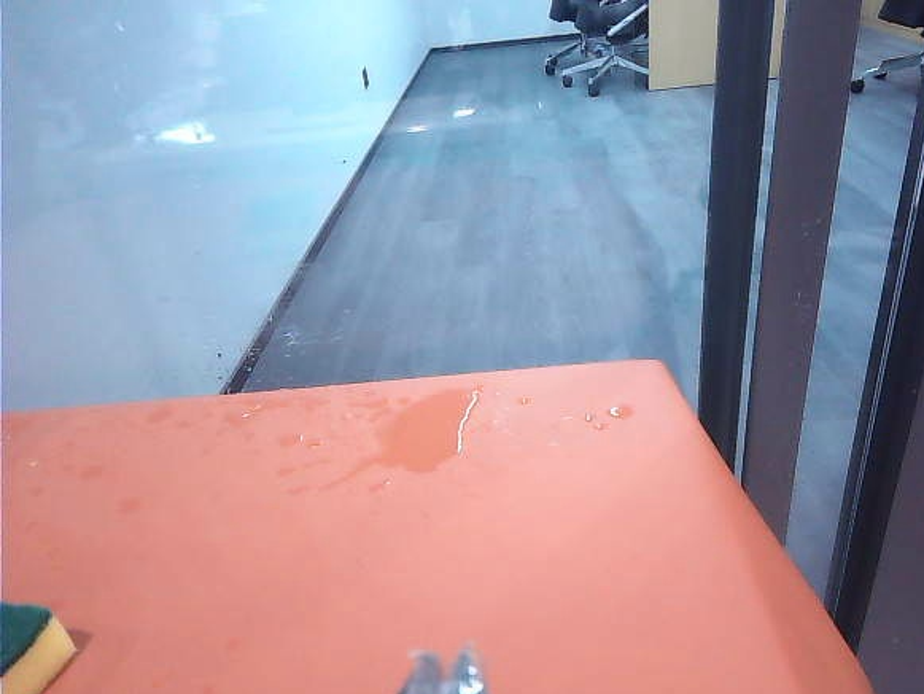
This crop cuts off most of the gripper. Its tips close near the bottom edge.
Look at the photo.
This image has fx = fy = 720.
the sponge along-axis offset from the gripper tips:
13.5 centimetres
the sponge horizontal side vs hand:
left
